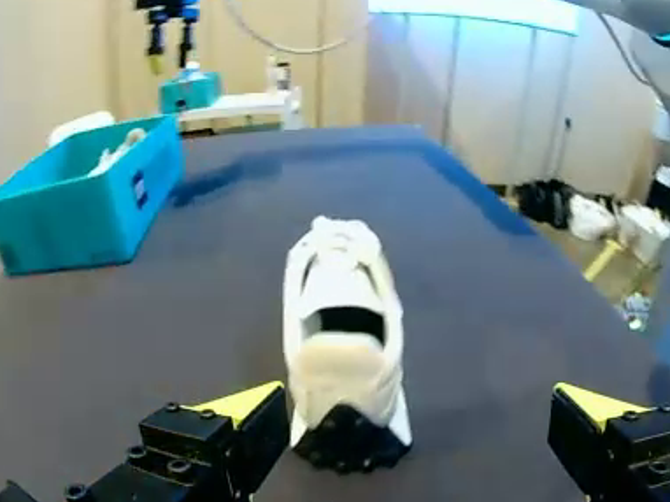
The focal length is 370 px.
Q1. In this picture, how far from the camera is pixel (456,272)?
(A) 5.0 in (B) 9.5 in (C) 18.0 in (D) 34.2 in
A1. C

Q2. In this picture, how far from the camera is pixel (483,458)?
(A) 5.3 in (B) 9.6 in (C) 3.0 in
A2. B

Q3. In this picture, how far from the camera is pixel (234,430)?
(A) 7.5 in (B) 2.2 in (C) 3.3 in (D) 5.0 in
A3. C

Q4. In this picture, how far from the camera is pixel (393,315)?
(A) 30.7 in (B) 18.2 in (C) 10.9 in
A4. C

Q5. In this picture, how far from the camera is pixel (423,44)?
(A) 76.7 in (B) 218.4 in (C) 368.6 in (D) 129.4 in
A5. A

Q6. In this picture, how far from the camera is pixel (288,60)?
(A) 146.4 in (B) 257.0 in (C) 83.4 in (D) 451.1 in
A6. C

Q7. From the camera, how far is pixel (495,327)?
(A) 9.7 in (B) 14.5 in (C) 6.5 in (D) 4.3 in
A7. B

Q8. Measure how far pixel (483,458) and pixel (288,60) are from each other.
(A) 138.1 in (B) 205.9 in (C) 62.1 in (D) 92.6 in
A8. D

